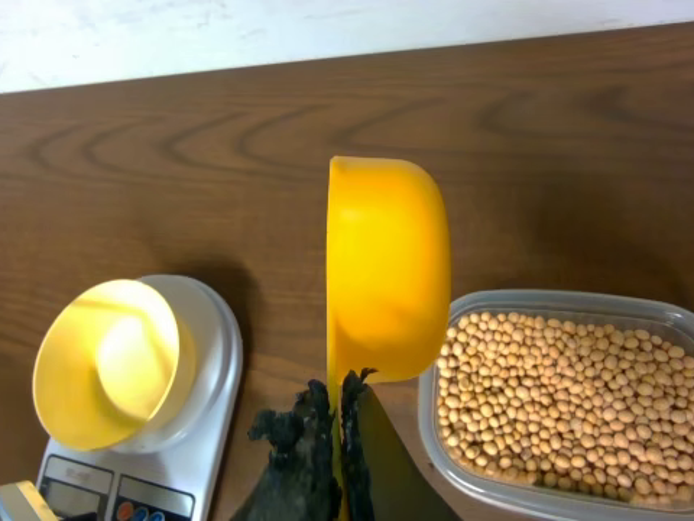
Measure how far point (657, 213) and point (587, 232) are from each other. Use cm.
5.1 centimeters
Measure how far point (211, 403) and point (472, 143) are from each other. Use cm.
30.5 centimeters
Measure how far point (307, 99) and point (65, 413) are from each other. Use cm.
35.3 centimeters
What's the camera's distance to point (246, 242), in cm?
42.8 centimeters
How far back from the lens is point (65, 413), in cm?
32.6 centimeters
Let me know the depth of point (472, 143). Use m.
0.417 meters
